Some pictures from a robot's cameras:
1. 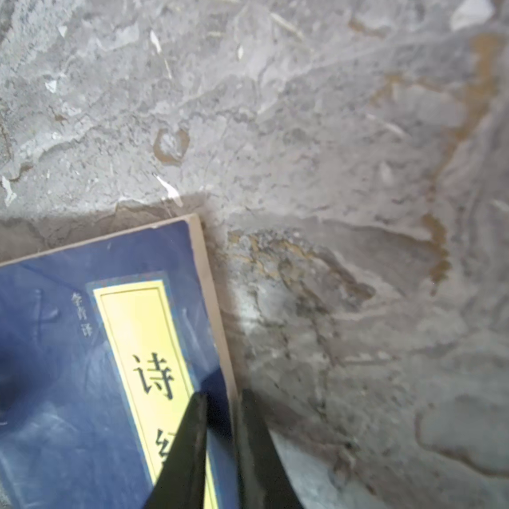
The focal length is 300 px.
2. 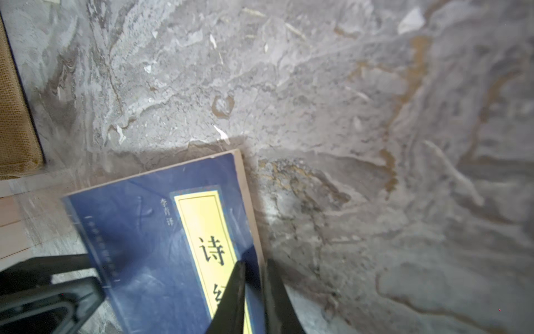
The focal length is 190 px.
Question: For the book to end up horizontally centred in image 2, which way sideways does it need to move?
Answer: right

